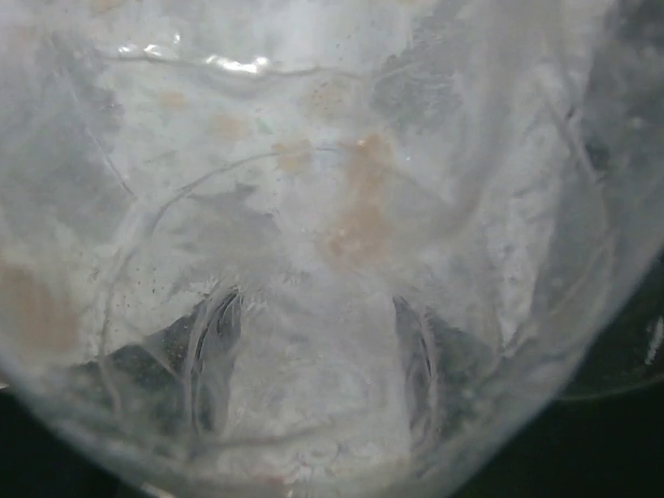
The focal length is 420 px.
Operator: Depth reading at the surface at column 347, row 12? Reply in plain English.
Robot: 22.3 centimetres.
Operator: depth from camera for the surface at column 652, row 366
Reply in plain English.
Robot: About 26.0 centimetres from the camera.
Operator: The surface at column 421, row 56 — depth? Reply in plain English.
Robot: Roughly 22.7 centimetres.
